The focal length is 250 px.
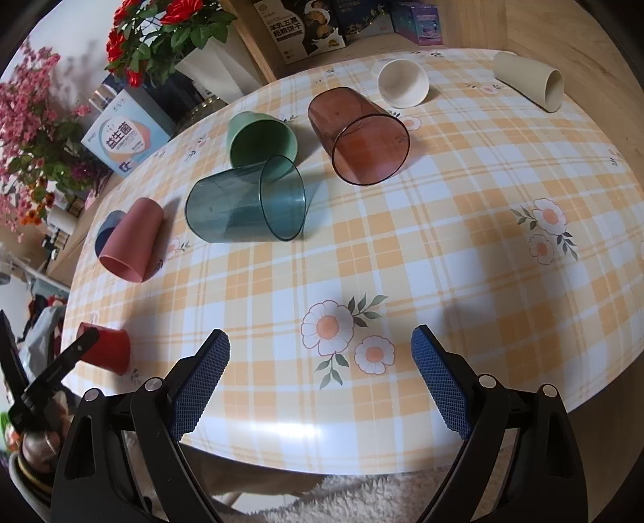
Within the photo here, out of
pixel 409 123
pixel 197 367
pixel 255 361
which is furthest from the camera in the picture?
pixel 409 123

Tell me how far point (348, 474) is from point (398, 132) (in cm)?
25.1

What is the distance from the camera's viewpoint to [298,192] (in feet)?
0.697

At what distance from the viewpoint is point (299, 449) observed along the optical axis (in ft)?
0.455

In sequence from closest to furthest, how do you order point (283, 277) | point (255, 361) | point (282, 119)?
1. point (255, 361)
2. point (283, 277)
3. point (282, 119)

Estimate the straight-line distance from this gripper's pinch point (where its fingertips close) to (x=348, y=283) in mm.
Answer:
59

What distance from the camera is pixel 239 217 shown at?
0.174 meters

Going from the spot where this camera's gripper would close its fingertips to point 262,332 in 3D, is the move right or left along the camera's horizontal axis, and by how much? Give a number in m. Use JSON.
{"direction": "left", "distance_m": 0.044}

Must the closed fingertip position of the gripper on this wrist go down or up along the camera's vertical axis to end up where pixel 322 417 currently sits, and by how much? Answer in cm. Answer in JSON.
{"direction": "down", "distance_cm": 6.4}

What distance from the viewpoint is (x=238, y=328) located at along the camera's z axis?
0.195 metres

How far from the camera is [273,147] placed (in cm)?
24.9

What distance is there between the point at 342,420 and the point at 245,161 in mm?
252

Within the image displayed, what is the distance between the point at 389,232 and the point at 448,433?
5.92 inches

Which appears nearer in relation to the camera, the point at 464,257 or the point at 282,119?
the point at 464,257

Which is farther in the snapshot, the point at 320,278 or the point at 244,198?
the point at 320,278

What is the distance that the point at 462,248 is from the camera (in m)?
0.158

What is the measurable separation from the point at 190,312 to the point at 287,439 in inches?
5.89

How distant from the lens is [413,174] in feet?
0.651

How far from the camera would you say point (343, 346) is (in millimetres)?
161

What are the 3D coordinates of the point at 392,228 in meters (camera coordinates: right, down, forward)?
(0.058, -0.030, 0.185)

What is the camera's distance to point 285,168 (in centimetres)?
19.3

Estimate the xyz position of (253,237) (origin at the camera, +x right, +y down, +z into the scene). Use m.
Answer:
(-0.050, -0.024, 0.189)

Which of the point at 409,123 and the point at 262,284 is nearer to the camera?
the point at 262,284

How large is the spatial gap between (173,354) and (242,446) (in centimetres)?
11.5

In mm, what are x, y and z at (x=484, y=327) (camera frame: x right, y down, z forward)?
(108, 39, 132)

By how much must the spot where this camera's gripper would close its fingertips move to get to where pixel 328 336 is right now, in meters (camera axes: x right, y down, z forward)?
(0.006, 0.011, 0.038)

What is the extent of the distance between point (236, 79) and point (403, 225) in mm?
479
